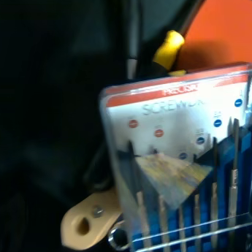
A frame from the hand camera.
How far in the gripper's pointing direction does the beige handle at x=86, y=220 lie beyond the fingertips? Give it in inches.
1.0 in.
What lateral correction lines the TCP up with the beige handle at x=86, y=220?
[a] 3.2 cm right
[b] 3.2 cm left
b
